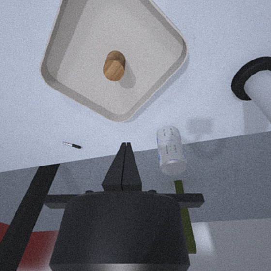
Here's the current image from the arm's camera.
1. Please find the distance between the can at pixel (x=171, y=151) and the gripper's fingertips.
Around 26 centimetres to the can at pixel (x=171, y=151).
2. How far left/right must the TCP travel to sit in line with the cylinder at pixel (x=115, y=65)?
Roughly 3 centimetres left.
3. Along the tool's pointing axis, how far past the tip is the plug?
22 centimetres forward.
4. So how far away from us is the cylinder at pixel (x=115, y=65) in this picture?
Approximately 27 centimetres.
5. Is the gripper currently to the right of the plug, so that it must move left? True or false?
true
